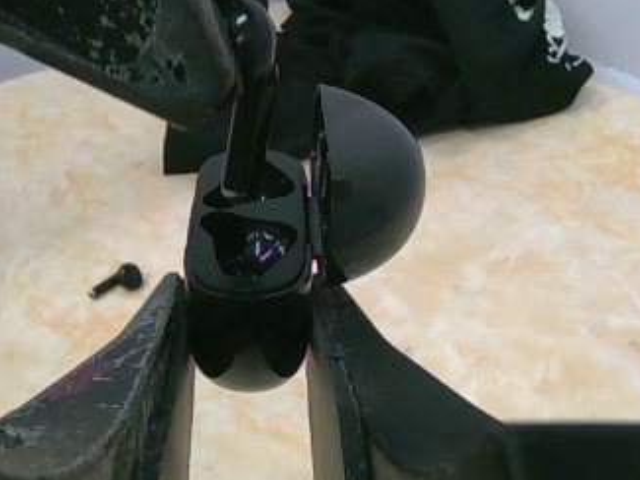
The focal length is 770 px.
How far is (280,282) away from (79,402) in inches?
1.48

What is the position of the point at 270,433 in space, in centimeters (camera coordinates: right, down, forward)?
(-2.4, 9.3, 38.0)

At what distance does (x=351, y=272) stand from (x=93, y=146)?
519 mm

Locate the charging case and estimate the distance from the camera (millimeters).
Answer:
[363, 181], 120 millimeters

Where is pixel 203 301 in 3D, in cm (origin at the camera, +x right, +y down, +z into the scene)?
(-1.7, 0.9, 11.6)

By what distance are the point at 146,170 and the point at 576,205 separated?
0.307m

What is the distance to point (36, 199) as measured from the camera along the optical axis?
53.8 centimetres

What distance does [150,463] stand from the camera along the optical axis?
0.287 ft

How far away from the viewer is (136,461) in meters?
0.080

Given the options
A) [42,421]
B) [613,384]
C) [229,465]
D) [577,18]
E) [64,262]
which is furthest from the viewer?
[577,18]

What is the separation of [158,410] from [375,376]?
2.7cm

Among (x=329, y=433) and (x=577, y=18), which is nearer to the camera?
(x=329, y=433)

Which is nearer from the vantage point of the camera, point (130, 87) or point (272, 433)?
point (130, 87)

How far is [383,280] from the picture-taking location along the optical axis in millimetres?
472

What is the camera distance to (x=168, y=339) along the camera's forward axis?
113 mm

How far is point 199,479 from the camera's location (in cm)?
35.9

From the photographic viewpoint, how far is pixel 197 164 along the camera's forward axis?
0.563 meters

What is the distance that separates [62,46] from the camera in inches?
3.72
